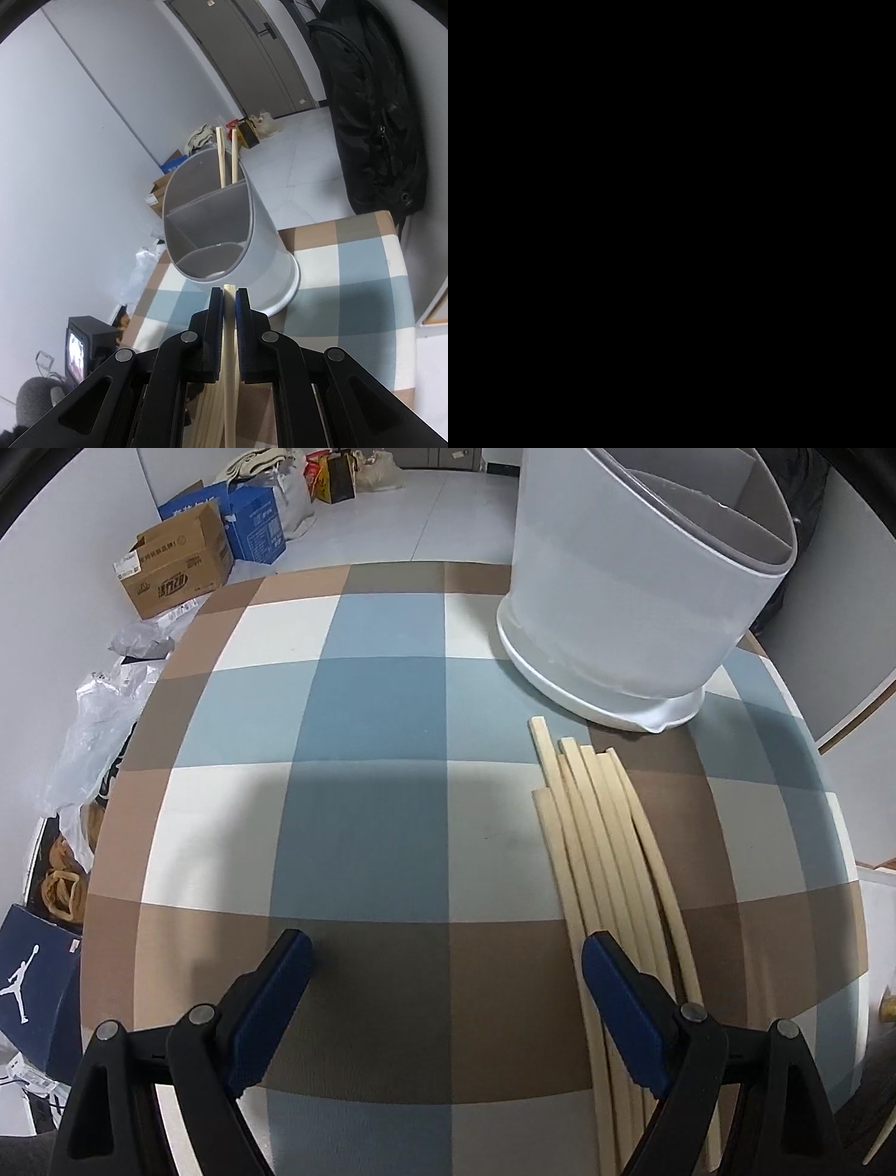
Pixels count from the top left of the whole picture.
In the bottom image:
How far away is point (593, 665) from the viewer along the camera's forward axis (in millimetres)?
132

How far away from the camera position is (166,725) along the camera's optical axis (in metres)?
0.151

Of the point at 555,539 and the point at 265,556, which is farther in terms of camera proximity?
the point at 265,556

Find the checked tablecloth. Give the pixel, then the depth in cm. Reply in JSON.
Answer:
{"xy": [374, 788], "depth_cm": 14.1}

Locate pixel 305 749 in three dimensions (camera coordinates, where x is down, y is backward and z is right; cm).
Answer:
(-2.7, -14.7, -5.9)

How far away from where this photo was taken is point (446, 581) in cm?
20.7

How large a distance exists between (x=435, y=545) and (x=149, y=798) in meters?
1.216

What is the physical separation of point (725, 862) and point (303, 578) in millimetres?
297

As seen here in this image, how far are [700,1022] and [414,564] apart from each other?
278mm

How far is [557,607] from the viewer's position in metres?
0.121

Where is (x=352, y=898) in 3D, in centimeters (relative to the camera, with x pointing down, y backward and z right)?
(2.9, -12.3, -3.3)

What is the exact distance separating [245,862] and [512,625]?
15.1 centimetres

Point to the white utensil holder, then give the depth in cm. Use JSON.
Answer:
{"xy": [636, 589], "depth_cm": 9.3}

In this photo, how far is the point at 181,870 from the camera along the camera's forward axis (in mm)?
121

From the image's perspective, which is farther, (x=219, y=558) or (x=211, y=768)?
(x=219, y=558)

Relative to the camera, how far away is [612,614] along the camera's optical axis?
108mm

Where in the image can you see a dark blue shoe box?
(27, 971)

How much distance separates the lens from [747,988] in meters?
0.110

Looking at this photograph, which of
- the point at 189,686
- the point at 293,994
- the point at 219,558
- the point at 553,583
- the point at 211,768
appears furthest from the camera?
the point at 219,558

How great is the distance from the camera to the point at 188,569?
0.594 m
